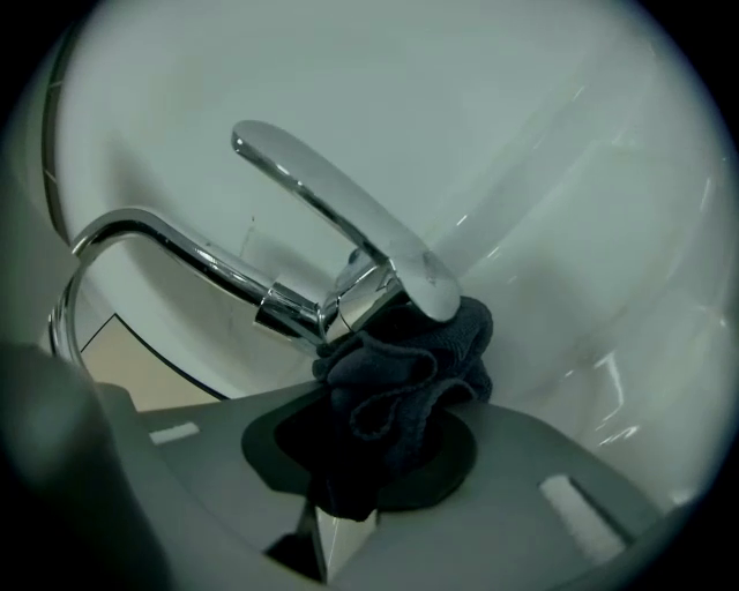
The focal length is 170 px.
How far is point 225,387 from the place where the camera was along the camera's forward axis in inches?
19.02

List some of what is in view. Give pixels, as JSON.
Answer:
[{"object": "chrome faucet", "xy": [345, 230]}]
